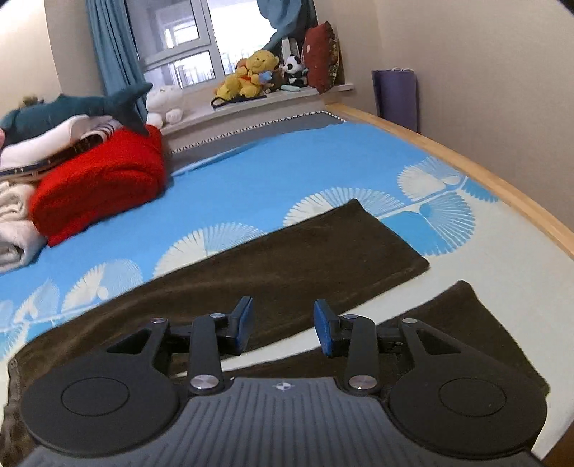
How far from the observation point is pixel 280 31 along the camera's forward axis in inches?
47.26

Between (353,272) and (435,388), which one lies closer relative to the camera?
(435,388)

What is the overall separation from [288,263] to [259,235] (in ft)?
0.41

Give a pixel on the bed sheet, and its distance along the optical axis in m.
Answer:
(272, 172), 0.799 m

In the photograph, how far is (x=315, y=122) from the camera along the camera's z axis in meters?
1.10

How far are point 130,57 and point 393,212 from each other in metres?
1.99

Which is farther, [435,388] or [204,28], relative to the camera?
[204,28]

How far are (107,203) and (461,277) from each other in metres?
1.00

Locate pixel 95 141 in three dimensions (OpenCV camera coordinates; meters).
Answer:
(-0.702, -0.358, 0.735)

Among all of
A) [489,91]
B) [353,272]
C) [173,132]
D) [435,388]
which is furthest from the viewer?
[173,132]

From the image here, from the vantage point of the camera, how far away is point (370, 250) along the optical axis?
0.47 meters

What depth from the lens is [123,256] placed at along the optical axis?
2.008 feet

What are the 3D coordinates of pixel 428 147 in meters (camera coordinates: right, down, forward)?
(0.445, -0.295, 0.725)

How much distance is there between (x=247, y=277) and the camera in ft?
1.51

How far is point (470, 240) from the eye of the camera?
0.42 m

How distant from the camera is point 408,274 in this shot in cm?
40.6

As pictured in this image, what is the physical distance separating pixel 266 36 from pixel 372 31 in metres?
0.86

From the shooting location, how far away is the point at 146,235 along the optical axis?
66.5 centimetres

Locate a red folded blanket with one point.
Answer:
(104,183)
